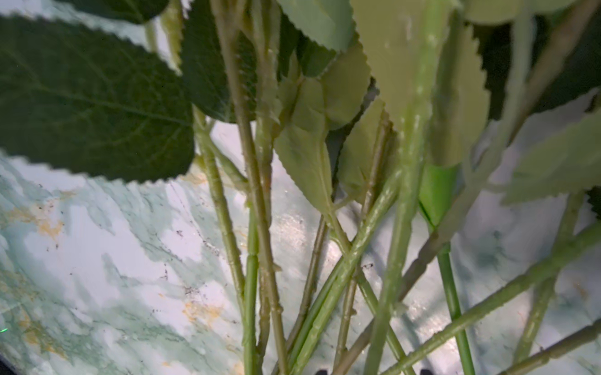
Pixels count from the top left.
- distance camera to pixel (217, 85): 95mm
- depth at pixel (306, 89): 110mm
- sensor-to-pixel (191, 298) distance: 198mm
- proximity winner pixel (167, 318) vs pixel (352, 338): Pixel (352, 338)
